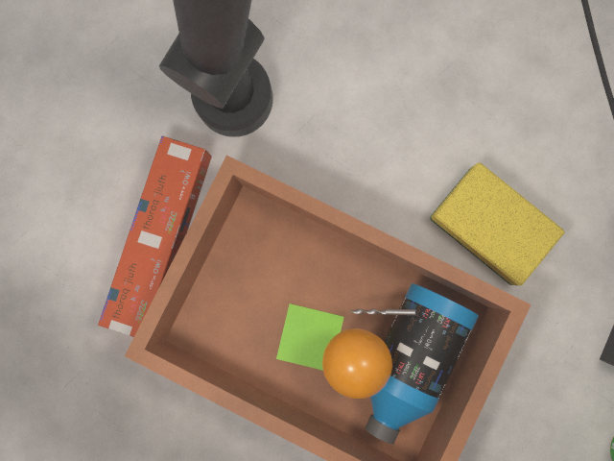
Prompt: Range to the box at column 155, row 232, in inches?
Response: Looks like 23.0 inches.

Prompt: So how far away from us is the tile at column 307, row 335 in this picture, in inches?
Response: Somewhere near 23.8 inches.

Prompt: Who's farther from the camera here, the spot at pixel column 592, row 272 or the spot at pixel column 329, row 362?
Response: That's the spot at pixel column 592, row 272.

Prompt: Is the spot at pixel column 13, row 282 in excess of 40 inches from the lens?
Response: nope

Prompt: If I'm looking through this camera, how far away is the spot at pixel column 389, row 277, in inches?
Response: That's 24.1 inches.

Prompt: Depth reading at the bottle at column 419, row 360, in inches?
Response: It's 21.2 inches away.

Prompt: is the spot at pixel column 199, row 44 nearer to camera compared to the spot at pixel column 415, row 371
Response: yep

